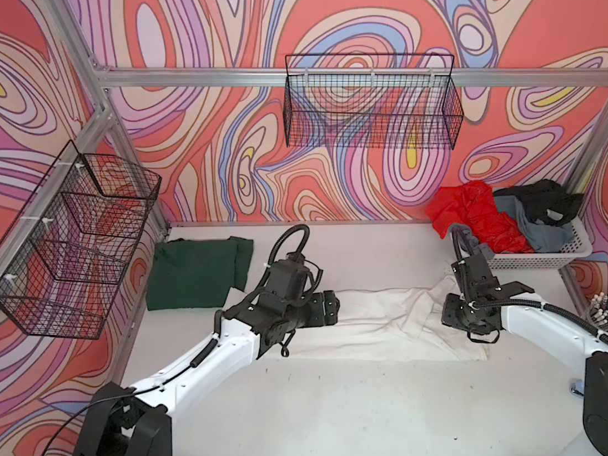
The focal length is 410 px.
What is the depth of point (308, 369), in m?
0.944
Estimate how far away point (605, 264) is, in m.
1.030
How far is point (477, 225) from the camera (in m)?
1.171
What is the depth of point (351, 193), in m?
1.220
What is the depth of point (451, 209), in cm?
112.3
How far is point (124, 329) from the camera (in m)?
1.060
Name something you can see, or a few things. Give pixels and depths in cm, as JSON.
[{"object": "red t-shirt", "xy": [473, 206], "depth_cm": 118.0}, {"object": "grey t-shirt", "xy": [541, 237], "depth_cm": 107.6}, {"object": "folded green t-shirt", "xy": [177, 278], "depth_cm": 108.7}, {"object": "black t-shirt", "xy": [548, 203], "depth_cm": 113.6}, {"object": "white plastic laundry basket", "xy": [519, 244], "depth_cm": 109.4}]
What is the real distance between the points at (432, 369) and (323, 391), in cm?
25.7
